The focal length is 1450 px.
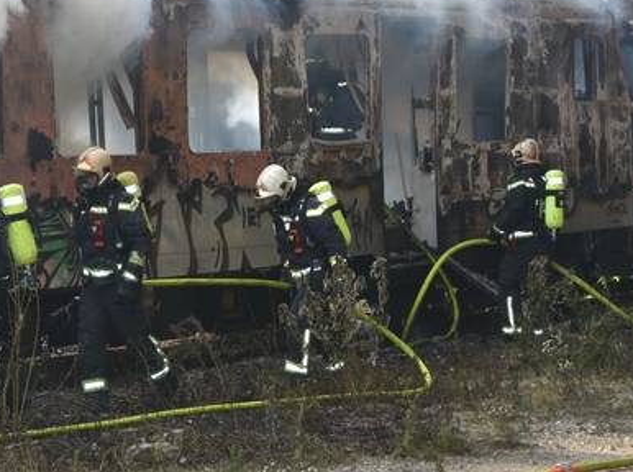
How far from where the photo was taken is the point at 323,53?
11.9m

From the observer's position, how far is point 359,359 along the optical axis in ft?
33.5

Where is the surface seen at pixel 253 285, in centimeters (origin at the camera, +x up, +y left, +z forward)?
(-40, 50, 1159)

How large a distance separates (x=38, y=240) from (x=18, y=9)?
1607 millimetres

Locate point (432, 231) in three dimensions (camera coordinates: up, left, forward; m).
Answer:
(0.04, -1.02, 12.93)

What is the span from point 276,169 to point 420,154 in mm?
3006

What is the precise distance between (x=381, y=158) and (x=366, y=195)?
0.34m

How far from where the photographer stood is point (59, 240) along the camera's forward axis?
10.1m

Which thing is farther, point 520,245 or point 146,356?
point 520,245

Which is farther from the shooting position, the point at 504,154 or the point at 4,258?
the point at 504,154

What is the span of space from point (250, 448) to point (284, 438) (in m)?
0.23

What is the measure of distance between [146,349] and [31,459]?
1.88m

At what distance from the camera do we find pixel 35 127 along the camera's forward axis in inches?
392

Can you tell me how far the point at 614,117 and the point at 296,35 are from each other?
4420 mm

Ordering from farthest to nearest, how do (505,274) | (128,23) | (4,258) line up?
(505,274) > (128,23) > (4,258)

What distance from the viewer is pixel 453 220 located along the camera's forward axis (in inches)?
510

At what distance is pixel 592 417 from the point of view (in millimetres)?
9063

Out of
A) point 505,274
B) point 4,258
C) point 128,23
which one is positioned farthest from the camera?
point 505,274

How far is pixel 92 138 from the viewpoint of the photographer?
10.4m

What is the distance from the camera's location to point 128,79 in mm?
10585

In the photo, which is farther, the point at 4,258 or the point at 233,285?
the point at 233,285

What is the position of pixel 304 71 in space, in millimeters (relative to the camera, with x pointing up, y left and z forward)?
(1317, 97, 11608)

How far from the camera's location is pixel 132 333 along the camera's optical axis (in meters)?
9.27
